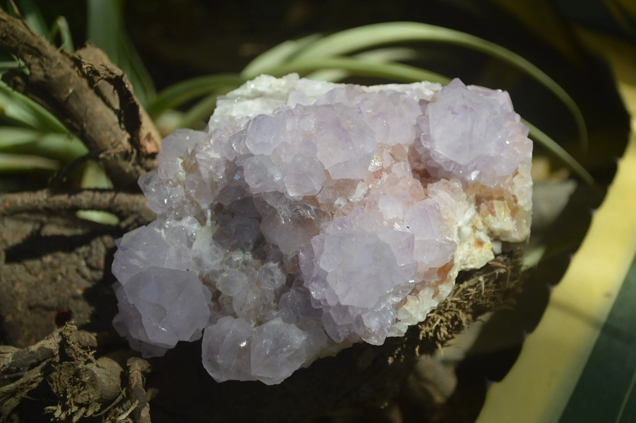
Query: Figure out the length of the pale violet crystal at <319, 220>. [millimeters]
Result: Roughly 120 mm
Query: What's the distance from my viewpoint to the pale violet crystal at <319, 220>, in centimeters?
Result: Roughly 16.9 cm
